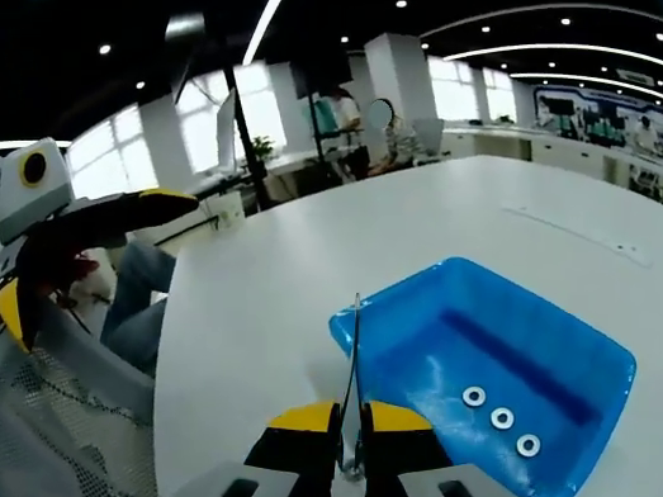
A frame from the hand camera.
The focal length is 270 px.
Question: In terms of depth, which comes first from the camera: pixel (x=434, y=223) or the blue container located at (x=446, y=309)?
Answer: the blue container located at (x=446, y=309)

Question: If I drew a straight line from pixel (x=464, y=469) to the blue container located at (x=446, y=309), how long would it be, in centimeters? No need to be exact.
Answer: 17 centimeters

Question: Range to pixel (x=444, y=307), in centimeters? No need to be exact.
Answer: 21 centimeters

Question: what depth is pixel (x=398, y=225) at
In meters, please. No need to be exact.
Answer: 0.43 meters

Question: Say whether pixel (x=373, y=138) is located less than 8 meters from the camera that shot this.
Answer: yes

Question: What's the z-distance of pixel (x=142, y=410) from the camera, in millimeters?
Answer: 174 millimeters

